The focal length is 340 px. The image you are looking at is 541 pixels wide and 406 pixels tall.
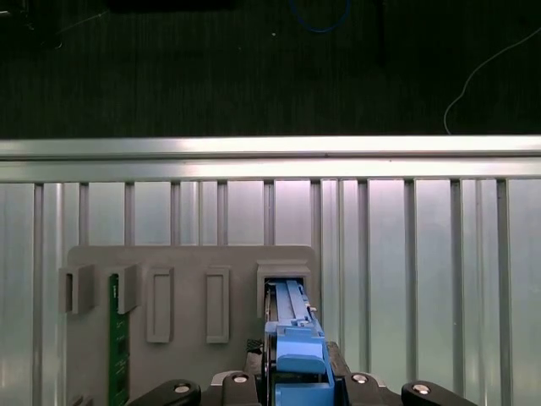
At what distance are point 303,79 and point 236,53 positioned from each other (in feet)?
0.794

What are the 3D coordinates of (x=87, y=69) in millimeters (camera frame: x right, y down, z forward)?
(-619, -464, 1118)

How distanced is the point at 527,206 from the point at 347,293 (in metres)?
0.173

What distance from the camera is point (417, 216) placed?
28.4 cm

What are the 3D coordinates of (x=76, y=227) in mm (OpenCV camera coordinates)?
(-165, 18, 282)

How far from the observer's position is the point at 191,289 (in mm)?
273

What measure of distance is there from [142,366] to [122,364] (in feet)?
0.056

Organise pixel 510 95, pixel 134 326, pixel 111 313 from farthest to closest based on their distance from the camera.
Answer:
pixel 510 95, pixel 134 326, pixel 111 313

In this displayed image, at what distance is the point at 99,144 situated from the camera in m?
0.282

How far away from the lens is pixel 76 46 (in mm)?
1120

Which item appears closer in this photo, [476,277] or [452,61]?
[476,277]

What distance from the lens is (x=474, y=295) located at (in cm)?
28.3

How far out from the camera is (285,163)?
28.4cm

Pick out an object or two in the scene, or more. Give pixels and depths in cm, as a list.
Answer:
- disk (292, 334): 13.1 cm
- green memory stick (118, 338): 25.9 cm

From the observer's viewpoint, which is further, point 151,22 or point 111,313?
point 151,22

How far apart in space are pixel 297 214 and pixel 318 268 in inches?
1.94

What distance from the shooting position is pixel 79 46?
1.119 m

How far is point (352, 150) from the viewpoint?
0.928 ft
